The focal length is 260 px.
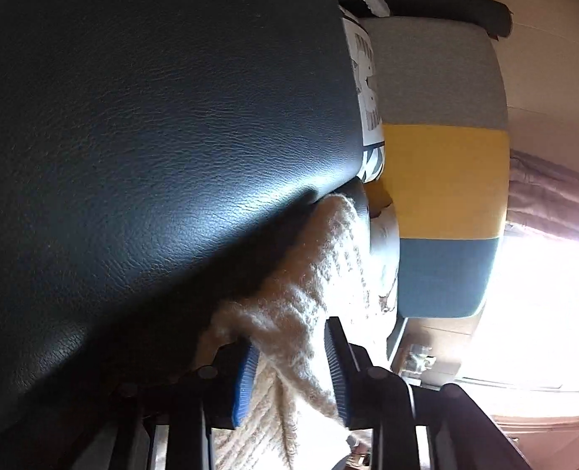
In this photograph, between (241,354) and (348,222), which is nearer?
(241,354)

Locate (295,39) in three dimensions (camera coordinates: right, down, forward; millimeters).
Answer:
(4, -149, 155)

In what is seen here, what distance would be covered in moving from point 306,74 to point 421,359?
4.832ft

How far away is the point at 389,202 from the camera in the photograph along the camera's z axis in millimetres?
769

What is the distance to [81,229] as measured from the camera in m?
0.066

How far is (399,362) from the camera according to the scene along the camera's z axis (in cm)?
115.5

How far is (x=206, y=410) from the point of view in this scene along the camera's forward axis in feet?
0.194

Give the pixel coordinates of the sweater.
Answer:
(298, 305)

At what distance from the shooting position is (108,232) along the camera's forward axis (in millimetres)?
75

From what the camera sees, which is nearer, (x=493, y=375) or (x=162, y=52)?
(x=162, y=52)

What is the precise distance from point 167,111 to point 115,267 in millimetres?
64

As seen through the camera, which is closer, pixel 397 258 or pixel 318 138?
pixel 318 138

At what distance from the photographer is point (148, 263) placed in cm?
9.1

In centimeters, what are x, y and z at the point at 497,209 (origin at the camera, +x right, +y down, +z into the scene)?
(68.0, -10.2, 64.8)

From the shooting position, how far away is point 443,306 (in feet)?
2.861

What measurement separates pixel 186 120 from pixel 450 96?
781 mm

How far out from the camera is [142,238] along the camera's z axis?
88 mm

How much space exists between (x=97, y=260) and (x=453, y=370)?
187.9 centimetres
